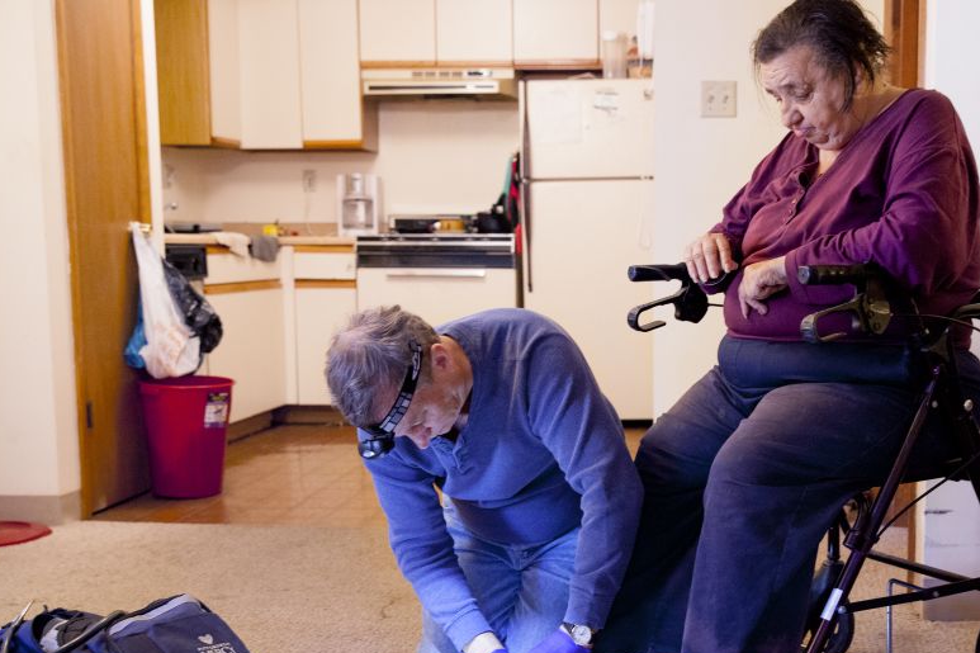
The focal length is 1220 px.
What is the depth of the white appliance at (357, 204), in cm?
605.1
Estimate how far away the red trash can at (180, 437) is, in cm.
380.7
